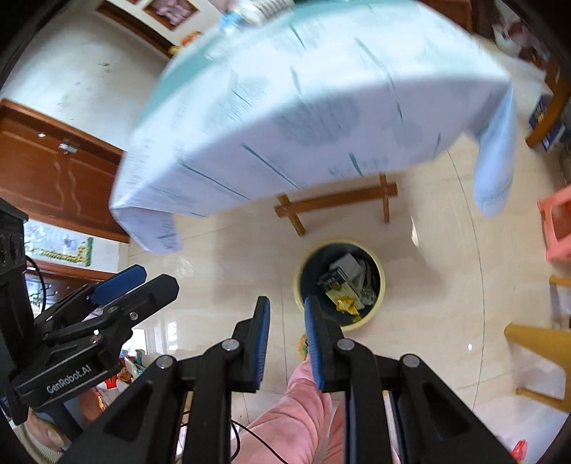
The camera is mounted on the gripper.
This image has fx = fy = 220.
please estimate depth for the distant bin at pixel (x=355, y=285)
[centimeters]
Its depth is about 65.8 centimeters.
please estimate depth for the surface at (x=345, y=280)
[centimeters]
Its depth is about 64.5 centimeters.
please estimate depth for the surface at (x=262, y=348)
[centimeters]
Its depth is about 8.3 centimeters.
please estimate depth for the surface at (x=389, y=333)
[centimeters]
Its depth is about 65.7 centimeters.
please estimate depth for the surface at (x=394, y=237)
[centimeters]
Its depth is about 71.3 centimeters.
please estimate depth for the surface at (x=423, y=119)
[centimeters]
Its depth is about 16.5 centimeters.
